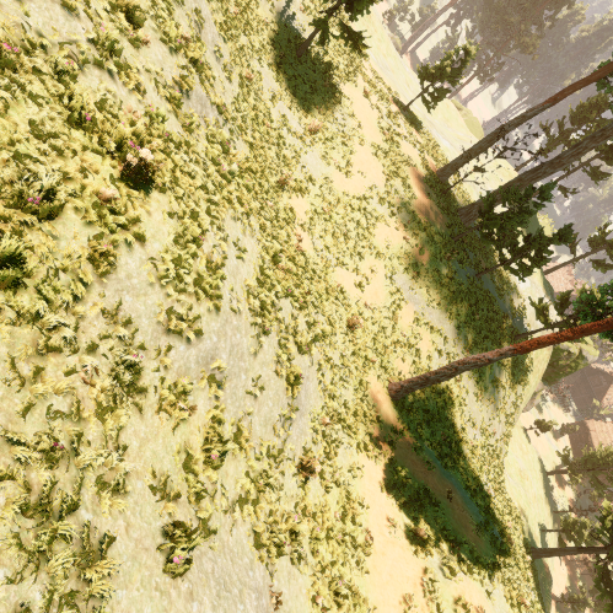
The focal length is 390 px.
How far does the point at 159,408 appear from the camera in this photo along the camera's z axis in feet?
21.5

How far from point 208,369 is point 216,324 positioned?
0.95 metres

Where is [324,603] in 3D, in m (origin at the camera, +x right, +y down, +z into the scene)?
(0.48, 7.81, 9.86)

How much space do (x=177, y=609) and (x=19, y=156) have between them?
6.38m

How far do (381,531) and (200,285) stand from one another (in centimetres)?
1108

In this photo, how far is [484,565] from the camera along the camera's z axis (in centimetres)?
1436

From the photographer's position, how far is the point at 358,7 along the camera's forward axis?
20782 mm

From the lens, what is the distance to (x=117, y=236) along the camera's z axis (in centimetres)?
629

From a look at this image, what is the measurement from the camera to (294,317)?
514 inches

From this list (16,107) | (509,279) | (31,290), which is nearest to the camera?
(31,290)

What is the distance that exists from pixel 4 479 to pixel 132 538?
186cm

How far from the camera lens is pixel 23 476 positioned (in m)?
3.67

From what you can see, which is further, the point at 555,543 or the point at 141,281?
the point at 555,543

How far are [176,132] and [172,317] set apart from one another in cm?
555

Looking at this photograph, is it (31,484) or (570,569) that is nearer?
(31,484)

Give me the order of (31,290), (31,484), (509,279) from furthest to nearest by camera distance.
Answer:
(509,279) → (31,290) → (31,484)

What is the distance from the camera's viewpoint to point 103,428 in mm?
5192

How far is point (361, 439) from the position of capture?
52.4 ft

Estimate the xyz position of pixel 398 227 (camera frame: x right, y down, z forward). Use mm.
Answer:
(5444, -4599, 23787)

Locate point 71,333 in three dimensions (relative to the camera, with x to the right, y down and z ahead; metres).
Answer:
(-3.10, 0.37, 5.11)

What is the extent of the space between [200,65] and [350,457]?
45.7 ft

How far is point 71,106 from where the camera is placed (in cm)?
670
